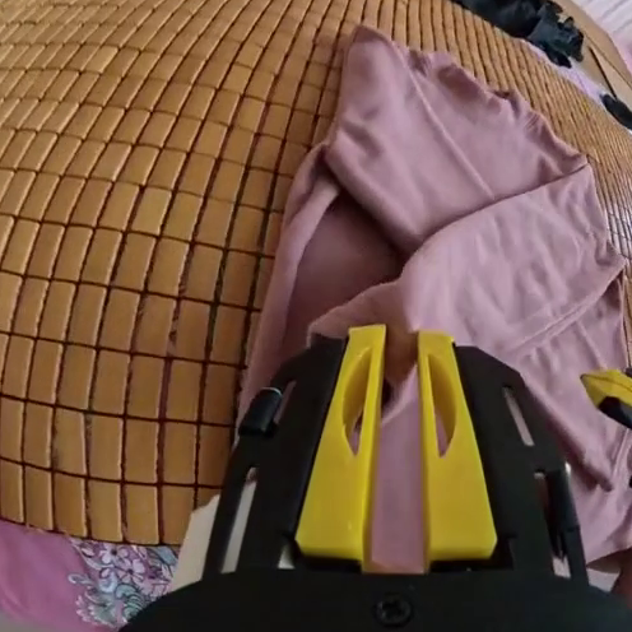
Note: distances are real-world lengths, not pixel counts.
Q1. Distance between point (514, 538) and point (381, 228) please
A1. It comes to 27 cm.

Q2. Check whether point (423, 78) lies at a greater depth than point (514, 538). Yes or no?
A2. Yes

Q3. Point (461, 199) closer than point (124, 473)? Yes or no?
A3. No

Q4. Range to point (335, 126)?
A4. I'd say 29 cm.

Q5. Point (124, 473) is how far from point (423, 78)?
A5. About 49 cm.

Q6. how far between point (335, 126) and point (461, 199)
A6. About 15 cm, straight-line.

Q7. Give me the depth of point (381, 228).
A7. 29 cm, roughly.

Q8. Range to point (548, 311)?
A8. Somewhere near 33 cm.

